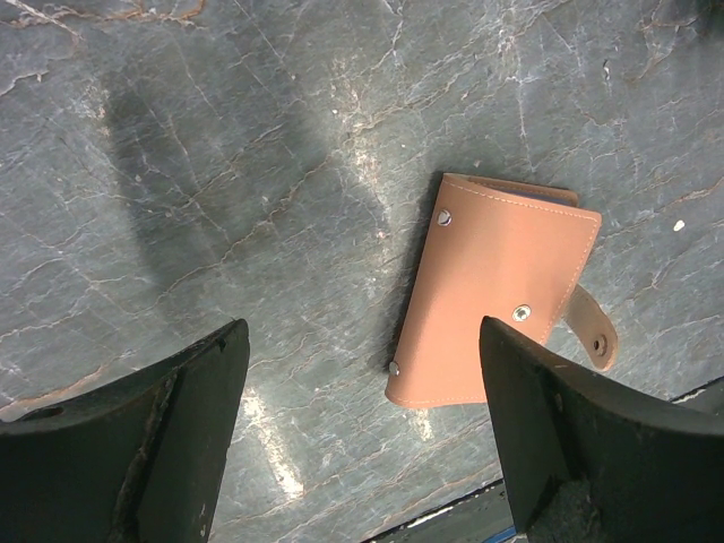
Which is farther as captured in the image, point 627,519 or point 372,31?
point 372,31

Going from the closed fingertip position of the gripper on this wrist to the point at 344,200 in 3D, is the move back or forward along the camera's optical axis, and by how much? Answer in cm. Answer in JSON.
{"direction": "forward", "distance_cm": 2.1}

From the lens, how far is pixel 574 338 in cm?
25.2

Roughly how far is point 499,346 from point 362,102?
0.311ft

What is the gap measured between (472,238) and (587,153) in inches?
2.84

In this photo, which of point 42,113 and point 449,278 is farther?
point 449,278

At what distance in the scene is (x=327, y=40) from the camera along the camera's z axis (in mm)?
143

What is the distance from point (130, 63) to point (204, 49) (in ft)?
0.071

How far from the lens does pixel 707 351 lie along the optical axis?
0.305 m

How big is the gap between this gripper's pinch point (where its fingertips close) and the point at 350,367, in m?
0.064

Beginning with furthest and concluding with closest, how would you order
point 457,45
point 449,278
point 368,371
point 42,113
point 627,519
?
point 368,371 > point 449,278 > point 457,45 > point 42,113 > point 627,519

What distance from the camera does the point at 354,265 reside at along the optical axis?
0.605 ft

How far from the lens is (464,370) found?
0.206 m

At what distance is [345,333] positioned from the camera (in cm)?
19.9

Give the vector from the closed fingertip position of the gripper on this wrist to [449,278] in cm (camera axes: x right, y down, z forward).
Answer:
(3.5, -1.7, 3.3)

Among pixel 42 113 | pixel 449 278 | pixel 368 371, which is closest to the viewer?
pixel 42 113

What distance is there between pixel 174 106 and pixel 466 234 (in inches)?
4.42

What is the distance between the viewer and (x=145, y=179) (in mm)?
145

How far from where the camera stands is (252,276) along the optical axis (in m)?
0.172

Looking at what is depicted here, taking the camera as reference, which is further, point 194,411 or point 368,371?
point 368,371

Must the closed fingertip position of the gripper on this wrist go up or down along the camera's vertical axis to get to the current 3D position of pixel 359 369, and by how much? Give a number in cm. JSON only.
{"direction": "down", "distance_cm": 2.6}

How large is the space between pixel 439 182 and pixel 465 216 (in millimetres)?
19

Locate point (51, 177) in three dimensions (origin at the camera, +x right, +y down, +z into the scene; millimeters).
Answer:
(-98, -30, 136)

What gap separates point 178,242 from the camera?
0.157 m

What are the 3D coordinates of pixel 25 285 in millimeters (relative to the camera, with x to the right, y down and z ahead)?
(-116, 4, 148)

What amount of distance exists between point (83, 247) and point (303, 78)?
93 mm

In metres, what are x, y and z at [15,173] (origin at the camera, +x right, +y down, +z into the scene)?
(-0.107, -0.030, 0.133)
